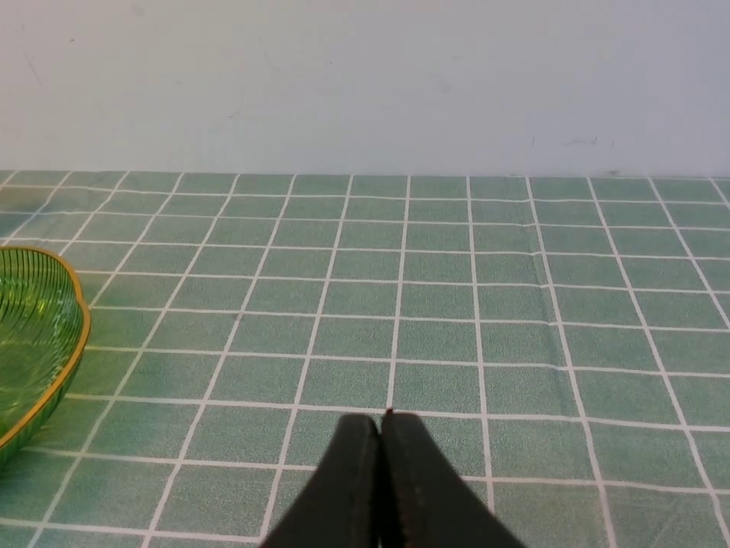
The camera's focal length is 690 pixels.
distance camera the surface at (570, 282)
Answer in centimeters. Seen from the camera, the surface at (570, 282) lies at a depth of 44 centimeters.
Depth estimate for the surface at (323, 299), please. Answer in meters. From where the picture was taken, the surface at (323, 299) is about 0.43 meters away.
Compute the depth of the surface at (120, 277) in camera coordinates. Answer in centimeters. Along the camera's viewing axis, the surface at (120, 277) is 45 centimeters out.
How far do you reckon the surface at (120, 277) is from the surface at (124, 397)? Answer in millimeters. Measured point to point, the surface at (120, 277) and the surface at (124, 397) are 121 millimeters apart.
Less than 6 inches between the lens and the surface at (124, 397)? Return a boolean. false
